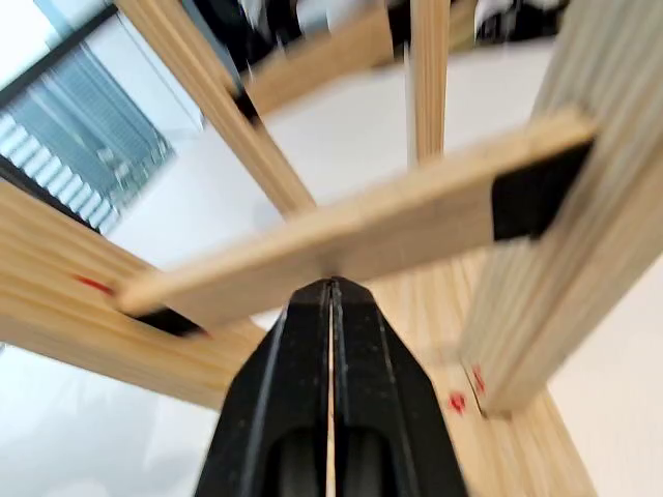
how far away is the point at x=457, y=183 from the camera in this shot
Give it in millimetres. 72
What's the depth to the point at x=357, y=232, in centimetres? 8
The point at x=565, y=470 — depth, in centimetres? 16
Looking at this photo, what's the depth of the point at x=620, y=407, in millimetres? 174
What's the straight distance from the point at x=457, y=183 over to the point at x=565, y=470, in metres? 0.18
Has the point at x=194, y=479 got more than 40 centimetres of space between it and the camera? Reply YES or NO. NO.
